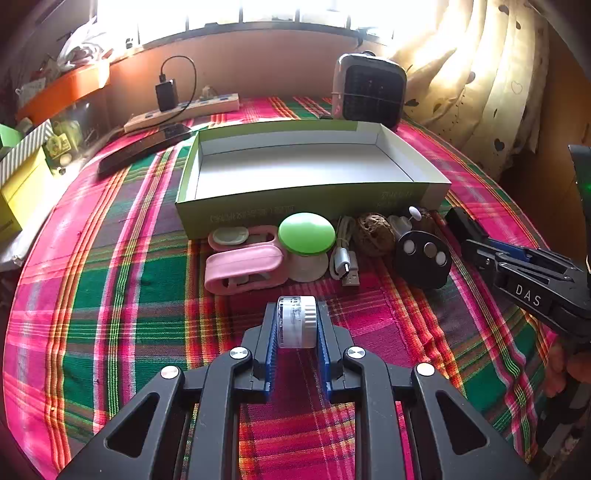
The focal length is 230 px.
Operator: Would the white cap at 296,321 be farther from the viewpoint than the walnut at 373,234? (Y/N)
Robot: N
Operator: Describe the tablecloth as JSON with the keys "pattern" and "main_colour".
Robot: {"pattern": "plaid", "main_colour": "pink"}
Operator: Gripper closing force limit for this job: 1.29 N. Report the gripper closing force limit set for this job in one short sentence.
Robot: The gripper closing force limit is 1.29 N.
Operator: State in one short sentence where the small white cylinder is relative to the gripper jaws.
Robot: The small white cylinder is between the tips of the two gripper jaws.
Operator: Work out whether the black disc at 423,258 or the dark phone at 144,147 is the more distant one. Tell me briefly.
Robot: Probably the dark phone.
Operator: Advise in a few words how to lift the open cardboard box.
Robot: Grip a side wall and keep it level.
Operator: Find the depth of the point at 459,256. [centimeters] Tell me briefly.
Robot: Depth: 17 cm.
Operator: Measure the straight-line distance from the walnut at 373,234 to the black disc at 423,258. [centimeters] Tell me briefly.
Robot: Somewhere around 4 cm.
